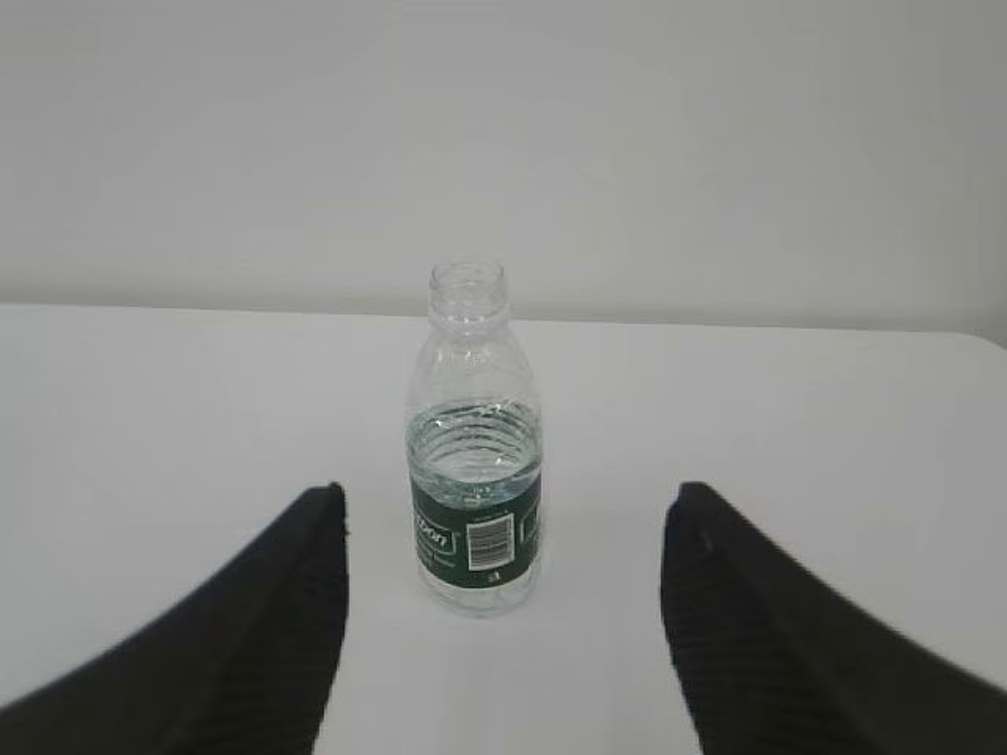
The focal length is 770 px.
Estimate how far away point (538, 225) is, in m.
0.57
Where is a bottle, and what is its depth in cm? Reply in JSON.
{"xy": [477, 474], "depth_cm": 32.4}
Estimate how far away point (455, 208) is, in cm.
56.5
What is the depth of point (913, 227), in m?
0.55
